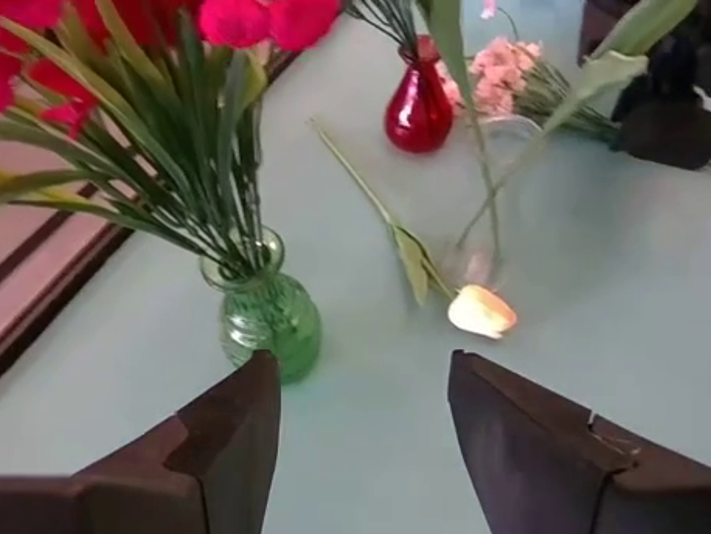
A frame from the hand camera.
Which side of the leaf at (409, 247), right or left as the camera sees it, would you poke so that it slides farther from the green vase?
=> left
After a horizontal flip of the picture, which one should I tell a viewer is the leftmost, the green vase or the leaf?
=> the leaf
